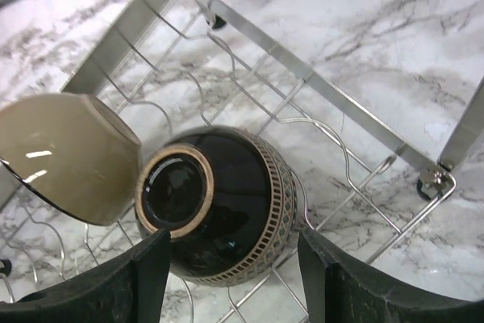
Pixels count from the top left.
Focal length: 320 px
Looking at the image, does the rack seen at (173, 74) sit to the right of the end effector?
no
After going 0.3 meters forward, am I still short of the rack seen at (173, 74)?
no
